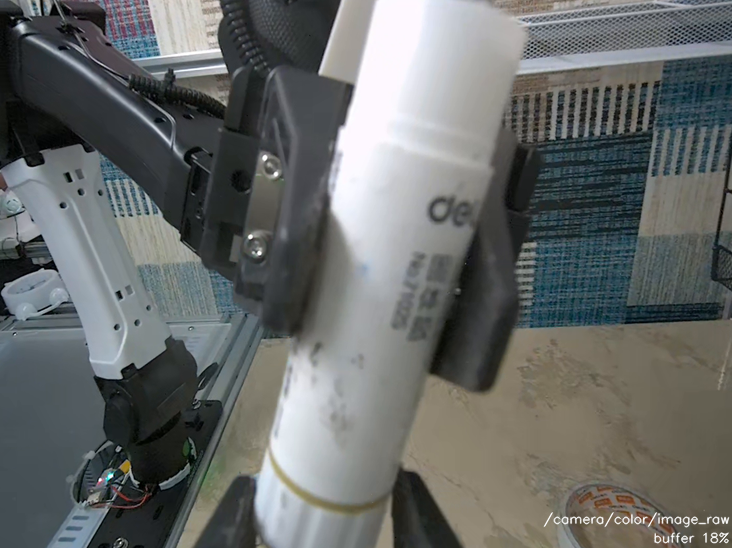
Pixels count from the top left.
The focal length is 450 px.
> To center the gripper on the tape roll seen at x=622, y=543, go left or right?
Looks like right.
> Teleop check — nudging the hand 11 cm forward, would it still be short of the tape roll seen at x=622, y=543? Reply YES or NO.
YES.
